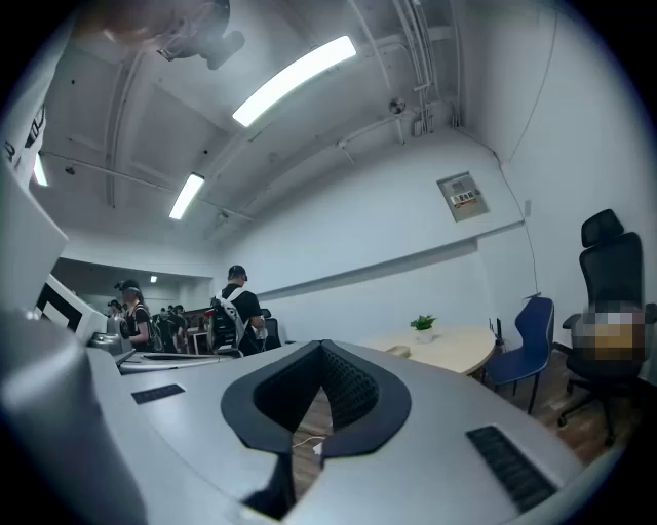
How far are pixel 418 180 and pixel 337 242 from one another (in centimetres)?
129.1

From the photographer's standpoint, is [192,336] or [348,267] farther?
[192,336]

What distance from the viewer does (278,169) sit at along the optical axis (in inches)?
85.21

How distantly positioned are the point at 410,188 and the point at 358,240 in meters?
0.908

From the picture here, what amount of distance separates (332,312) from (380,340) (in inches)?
39.45

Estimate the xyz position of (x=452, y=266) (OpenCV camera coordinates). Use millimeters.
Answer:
(1378, 37, 1447)

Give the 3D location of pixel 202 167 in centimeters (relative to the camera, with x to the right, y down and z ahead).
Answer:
(-197.0, -150.5, 182.4)

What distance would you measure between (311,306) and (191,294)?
5.092 meters

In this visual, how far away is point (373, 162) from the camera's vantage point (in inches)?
75.12

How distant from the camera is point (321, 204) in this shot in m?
2.248

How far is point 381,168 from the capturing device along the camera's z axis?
1841mm

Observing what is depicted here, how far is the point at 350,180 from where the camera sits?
2.051 meters

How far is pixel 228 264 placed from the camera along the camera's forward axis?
136.99 inches

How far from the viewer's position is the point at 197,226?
3.086 metres

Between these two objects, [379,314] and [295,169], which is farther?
[295,169]

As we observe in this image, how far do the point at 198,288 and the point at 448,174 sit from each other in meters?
6.526

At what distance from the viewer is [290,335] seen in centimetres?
242.1

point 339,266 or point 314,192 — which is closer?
point 339,266

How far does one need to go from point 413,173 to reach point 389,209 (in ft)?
1.878

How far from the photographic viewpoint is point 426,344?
831 mm

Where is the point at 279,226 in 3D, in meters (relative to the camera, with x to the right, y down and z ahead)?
(-0.850, -0.652, 2.648)

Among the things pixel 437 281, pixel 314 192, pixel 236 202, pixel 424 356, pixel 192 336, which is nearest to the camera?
pixel 424 356

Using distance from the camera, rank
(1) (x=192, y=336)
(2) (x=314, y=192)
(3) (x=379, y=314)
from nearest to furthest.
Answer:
1. (3) (x=379, y=314)
2. (2) (x=314, y=192)
3. (1) (x=192, y=336)
